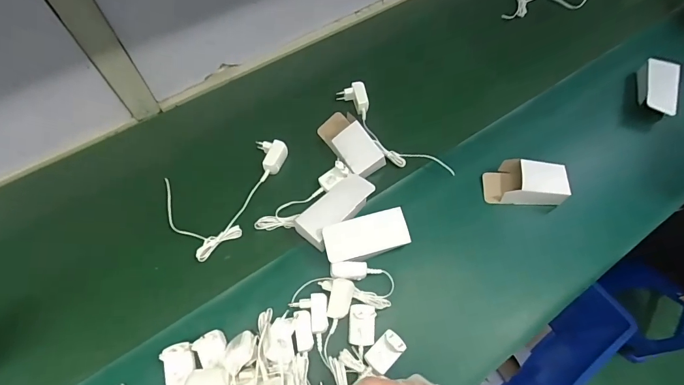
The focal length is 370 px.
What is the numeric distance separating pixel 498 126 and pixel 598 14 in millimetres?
475

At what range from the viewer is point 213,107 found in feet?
2.699

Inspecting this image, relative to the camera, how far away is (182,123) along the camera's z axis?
0.787 metres

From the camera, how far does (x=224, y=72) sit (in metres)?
0.827

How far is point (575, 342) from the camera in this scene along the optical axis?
1.193 m

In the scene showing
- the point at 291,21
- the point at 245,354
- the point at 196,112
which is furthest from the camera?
the point at 291,21

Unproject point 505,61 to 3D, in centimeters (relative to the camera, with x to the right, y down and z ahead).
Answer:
(39.8, -32.0, 90.7)

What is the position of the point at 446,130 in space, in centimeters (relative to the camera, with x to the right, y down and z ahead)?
(29.1, -17.3, 103.5)

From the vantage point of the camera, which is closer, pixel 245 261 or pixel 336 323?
pixel 336 323

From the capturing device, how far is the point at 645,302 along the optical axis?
1.381 metres

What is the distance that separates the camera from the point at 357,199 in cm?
64.1

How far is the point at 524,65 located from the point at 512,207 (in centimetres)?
38.0

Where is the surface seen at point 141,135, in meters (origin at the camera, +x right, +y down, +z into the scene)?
(-0.405, -0.115, 0.752)

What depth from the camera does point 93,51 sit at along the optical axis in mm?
608

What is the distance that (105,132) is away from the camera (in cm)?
74.4

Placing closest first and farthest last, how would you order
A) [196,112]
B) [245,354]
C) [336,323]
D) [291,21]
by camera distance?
1. [245,354]
2. [336,323]
3. [196,112]
4. [291,21]

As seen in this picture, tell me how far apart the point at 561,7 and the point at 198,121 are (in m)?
0.987

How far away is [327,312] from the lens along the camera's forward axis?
0.587 meters

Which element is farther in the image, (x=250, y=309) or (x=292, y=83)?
(x=292, y=83)

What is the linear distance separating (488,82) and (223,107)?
2.125 ft

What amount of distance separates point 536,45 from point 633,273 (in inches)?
37.09

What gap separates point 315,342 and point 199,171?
442mm

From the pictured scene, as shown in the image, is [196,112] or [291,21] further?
[291,21]
